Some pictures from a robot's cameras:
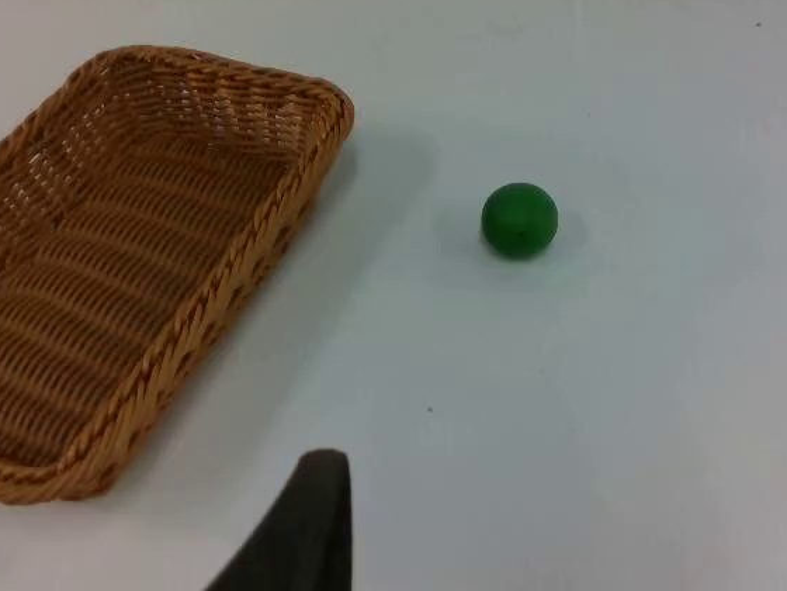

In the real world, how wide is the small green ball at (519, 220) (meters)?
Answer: 0.043 meters
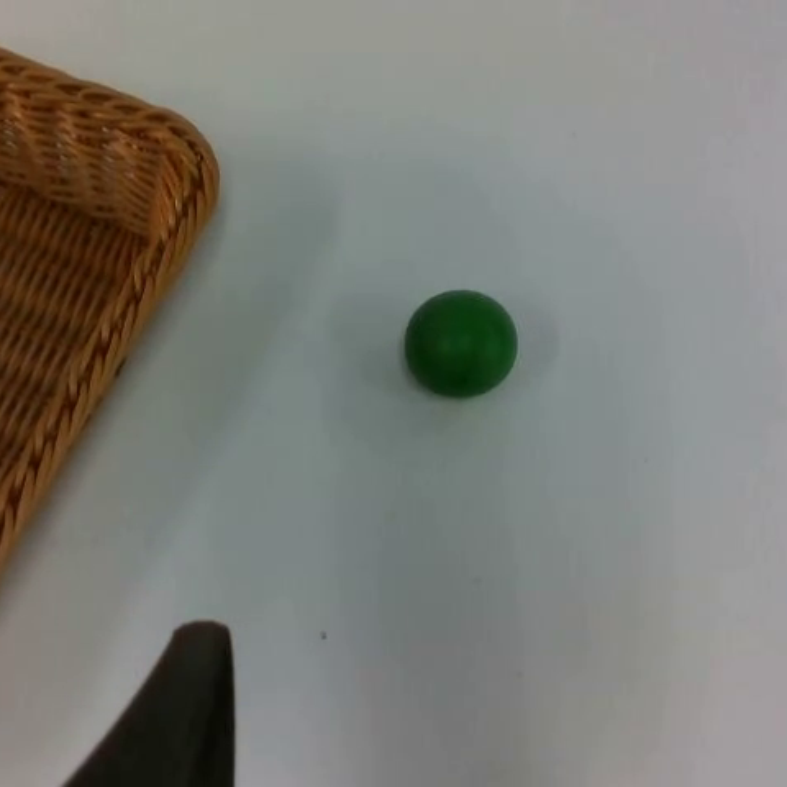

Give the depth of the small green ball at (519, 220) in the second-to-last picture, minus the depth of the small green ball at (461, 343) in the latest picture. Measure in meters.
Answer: 0.095 meters
